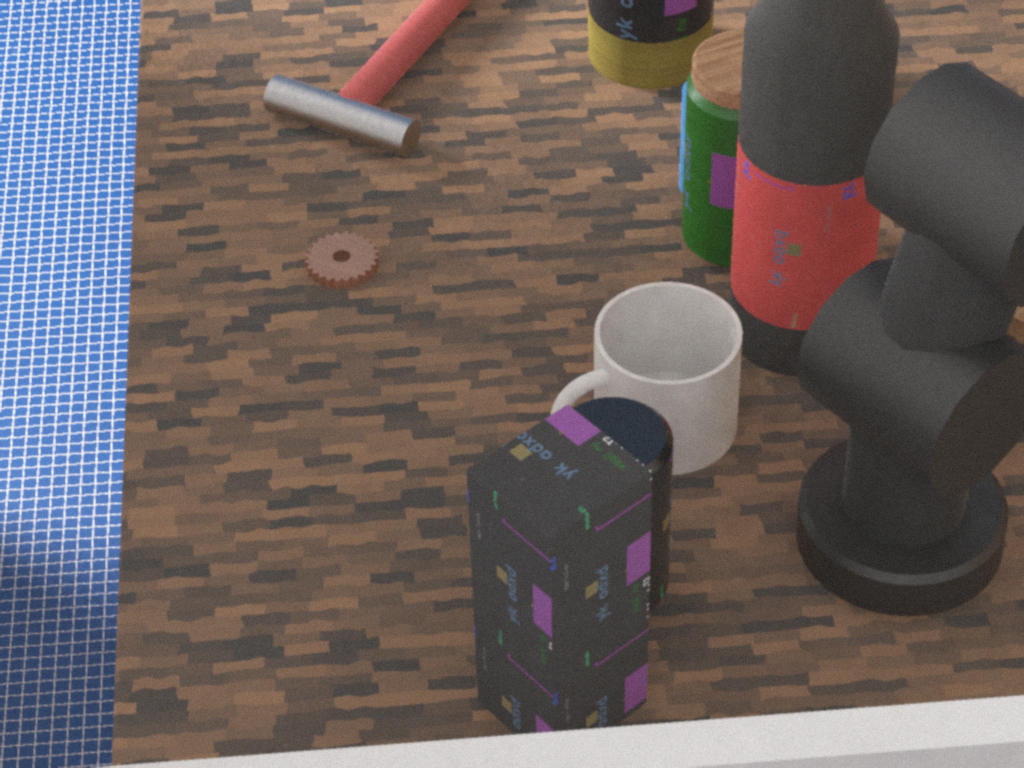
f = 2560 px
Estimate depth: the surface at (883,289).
1.37 m
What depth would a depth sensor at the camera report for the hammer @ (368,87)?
1.76 m
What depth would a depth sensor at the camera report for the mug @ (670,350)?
1.57 m
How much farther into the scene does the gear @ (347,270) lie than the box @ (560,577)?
0.38 m
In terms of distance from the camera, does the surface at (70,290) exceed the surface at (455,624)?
yes
